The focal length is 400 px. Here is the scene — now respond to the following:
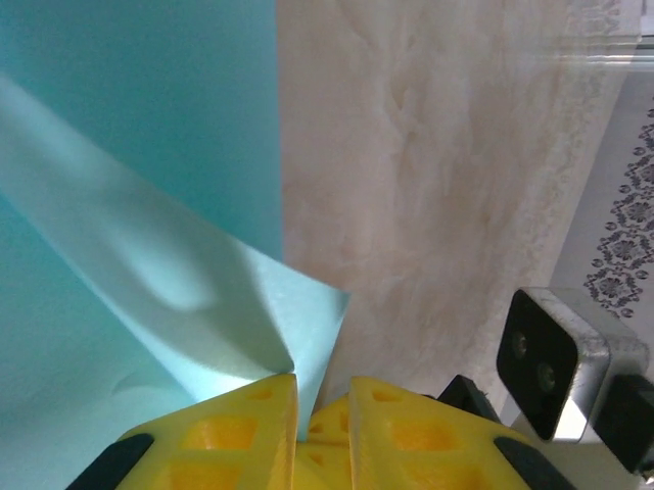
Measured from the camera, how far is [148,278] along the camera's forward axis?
0.088 metres

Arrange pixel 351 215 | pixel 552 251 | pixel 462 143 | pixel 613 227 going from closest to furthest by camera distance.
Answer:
pixel 351 215, pixel 462 143, pixel 552 251, pixel 613 227

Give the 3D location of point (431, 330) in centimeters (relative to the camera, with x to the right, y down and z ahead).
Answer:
(6.9, 5.1, 24.9)

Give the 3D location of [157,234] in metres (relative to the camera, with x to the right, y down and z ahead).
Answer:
(-0.035, -0.003, 0.086)

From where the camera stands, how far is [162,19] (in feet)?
0.258

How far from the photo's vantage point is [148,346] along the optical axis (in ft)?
0.313

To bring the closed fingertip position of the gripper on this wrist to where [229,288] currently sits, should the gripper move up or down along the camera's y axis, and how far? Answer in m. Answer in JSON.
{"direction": "up", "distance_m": 0.024}

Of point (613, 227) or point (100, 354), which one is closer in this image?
point (100, 354)

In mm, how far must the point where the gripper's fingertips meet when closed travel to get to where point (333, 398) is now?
90

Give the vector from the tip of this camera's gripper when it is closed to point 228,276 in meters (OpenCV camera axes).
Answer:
(-0.023, -0.028, 0.004)

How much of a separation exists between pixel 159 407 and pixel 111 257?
4.6 cm

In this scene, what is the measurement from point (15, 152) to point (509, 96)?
0.246 metres

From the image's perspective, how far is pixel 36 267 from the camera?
7.5cm

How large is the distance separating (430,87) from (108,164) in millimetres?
133

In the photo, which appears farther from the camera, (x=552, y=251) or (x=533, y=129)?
(x=552, y=251)

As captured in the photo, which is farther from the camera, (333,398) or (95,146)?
(333,398)

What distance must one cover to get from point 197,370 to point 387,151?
102mm

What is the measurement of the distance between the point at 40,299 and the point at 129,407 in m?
0.037

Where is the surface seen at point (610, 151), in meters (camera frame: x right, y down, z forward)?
(0.451, -0.151, 0.617)

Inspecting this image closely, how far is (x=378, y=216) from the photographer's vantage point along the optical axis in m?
0.162

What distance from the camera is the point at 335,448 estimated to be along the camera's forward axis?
0.453 feet

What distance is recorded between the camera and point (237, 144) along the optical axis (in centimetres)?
10.1

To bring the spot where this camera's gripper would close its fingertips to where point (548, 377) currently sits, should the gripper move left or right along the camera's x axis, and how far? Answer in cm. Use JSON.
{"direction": "right", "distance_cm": 7.7}

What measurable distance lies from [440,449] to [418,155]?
12.8 centimetres

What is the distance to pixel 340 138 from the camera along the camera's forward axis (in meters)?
0.130

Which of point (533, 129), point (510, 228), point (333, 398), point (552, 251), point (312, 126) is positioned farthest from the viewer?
point (552, 251)

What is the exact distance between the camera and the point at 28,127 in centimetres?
6.7
